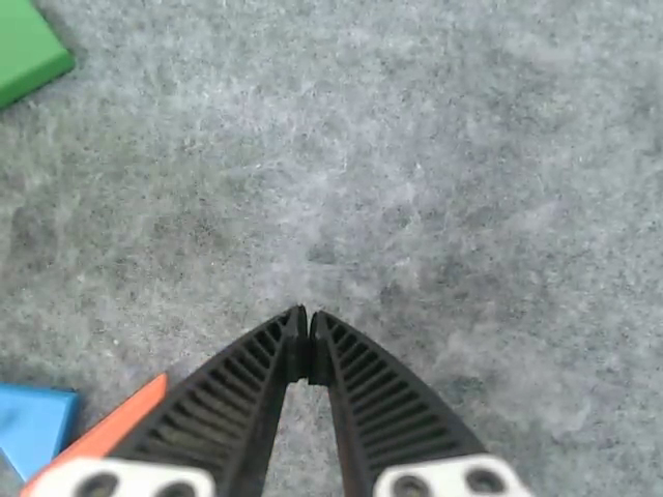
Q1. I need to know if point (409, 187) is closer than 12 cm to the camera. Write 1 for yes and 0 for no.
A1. 0

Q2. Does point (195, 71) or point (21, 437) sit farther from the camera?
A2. point (195, 71)

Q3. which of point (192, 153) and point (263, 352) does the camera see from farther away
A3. point (192, 153)

